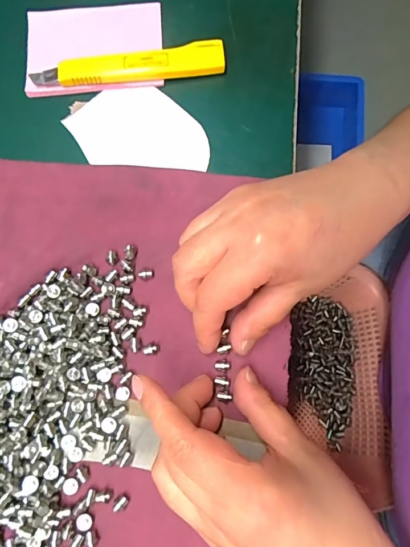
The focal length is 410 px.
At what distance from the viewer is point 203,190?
0.868 ft

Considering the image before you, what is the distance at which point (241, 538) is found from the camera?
0.182 m

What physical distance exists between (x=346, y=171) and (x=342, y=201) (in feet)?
0.074

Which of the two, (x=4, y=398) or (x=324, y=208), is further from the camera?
(x=4, y=398)

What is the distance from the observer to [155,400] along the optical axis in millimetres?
198

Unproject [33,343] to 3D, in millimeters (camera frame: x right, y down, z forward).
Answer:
(-102, 42, 244)

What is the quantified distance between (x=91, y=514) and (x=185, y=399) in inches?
3.44

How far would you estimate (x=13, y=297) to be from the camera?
256 mm

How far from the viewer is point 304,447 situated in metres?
0.211

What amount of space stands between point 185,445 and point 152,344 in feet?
0.253

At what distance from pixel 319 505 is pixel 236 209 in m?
0.144

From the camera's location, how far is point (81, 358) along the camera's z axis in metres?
0.242

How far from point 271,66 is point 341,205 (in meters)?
0.135

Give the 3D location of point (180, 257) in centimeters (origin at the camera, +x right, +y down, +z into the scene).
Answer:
(-1.3, -0.9, 21.9)

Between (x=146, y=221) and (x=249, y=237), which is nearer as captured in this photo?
(x=249, y=237)

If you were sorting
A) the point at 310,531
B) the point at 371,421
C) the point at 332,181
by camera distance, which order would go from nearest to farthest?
1. the point at 310,531
2. the point at 332,181
3. the point at 371,421

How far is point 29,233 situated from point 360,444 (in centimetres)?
36.4

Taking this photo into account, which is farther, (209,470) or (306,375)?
(306,375)

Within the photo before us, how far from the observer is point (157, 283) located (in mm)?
258

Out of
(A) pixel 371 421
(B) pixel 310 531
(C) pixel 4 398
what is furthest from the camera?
(A) pixel 371 421

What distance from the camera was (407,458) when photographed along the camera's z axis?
0.247 meters

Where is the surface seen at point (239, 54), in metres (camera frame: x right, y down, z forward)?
(0.024, -0.154, 0.285)

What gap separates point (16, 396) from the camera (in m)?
0.238
